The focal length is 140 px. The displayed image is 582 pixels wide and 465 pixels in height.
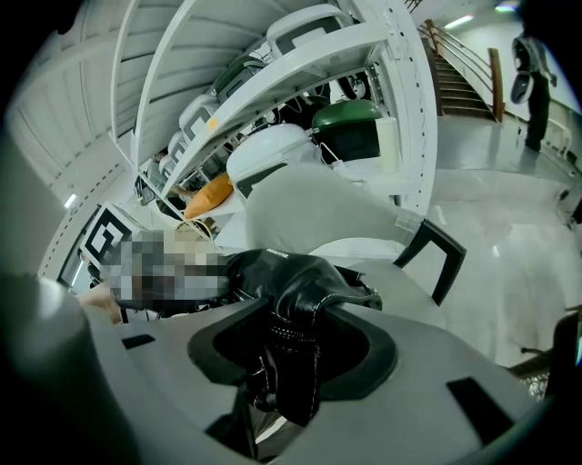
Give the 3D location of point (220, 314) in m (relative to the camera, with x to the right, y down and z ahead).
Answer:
(-0.043, 0.051, 0.070)

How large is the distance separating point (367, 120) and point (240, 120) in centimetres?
76.9

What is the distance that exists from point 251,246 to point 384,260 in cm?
67.6

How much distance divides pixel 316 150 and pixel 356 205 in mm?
292

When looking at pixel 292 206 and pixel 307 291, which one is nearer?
pixel 307 291

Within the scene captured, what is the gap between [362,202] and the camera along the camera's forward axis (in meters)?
0.318

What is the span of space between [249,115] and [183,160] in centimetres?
54.8

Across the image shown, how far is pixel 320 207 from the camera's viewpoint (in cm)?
36.9

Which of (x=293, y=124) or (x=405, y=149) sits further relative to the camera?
(x=293, y=124)

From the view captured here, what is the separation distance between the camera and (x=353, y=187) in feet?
1.039

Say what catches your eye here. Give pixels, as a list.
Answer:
- bag [276,268]

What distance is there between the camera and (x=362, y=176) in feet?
1.444

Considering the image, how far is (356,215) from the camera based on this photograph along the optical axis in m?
0.345

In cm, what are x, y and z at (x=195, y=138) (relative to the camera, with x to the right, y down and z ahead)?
(-41.5, -39.9, 45.0)

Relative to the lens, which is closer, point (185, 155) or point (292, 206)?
point (292, 206)

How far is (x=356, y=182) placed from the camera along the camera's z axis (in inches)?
16.46

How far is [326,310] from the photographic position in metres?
0.082

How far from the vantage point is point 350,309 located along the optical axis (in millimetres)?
76
